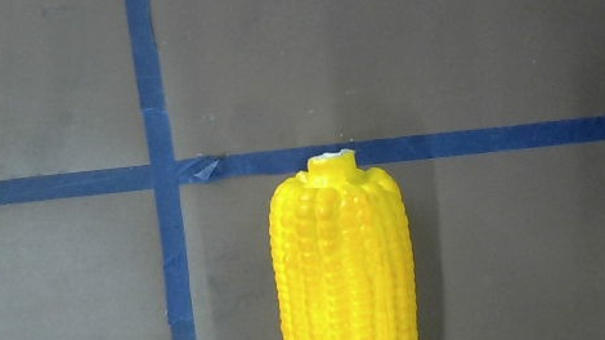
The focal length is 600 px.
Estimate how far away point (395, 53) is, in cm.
23.0
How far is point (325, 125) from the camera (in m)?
0.234
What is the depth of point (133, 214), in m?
0.239
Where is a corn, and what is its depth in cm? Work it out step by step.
Location: (339, 232)
Endpoints: (280, 324), (415, 309)
Size in pixels = √((415 - 280)² + (324 - 309)²) = 136 px
Real size ≈ 4.8 cm
Distance = focal length × real size / size in pixels = 600 × 4.8 / 136 = 21.2 cm
